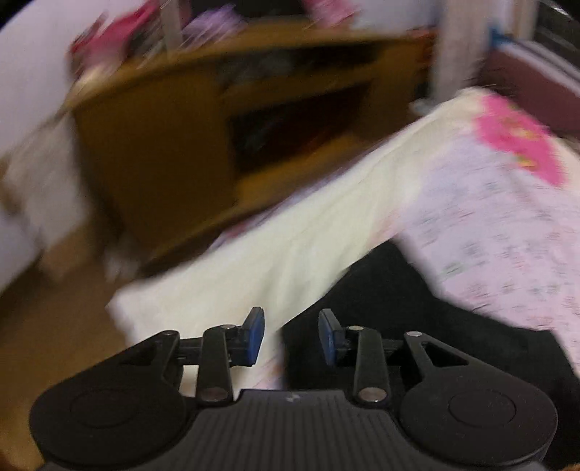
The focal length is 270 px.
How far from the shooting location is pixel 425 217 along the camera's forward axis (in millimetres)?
341

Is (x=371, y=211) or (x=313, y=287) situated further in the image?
(x=371, y=211)

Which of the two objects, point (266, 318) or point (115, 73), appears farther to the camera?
point (115, 73)

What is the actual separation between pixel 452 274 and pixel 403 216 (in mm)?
100

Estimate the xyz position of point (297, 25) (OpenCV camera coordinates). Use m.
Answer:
(0.016, -0.799, 0.718)

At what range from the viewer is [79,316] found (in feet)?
2.239

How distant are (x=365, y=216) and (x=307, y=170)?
2.374 ft

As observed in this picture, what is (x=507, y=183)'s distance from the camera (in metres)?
0.405

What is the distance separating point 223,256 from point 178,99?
46.6 cm

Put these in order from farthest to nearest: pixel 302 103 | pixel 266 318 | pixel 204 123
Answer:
1. pixel 302 103
2. pixel 204 123
3. pixel 266 318

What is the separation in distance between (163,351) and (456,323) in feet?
0.840

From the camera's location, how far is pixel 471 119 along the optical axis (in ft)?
1.871

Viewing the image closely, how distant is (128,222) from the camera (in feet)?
1.972

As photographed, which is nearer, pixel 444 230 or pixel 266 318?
pixel 266 318

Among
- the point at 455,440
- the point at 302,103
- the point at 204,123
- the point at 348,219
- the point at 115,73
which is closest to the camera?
the point at 455,440

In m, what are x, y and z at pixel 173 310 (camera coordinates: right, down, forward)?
(-0.093, 0.046, 0.193)

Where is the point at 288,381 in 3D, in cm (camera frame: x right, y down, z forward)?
(-0.3, 9.8, 18.7)

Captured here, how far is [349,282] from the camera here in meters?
0.219

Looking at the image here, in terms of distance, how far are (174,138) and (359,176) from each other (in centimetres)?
44.0

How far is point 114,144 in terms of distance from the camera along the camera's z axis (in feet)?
1.500

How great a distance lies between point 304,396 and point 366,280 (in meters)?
0.174

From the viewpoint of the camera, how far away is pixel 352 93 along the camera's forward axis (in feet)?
3.129

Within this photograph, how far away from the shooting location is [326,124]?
1.124 m
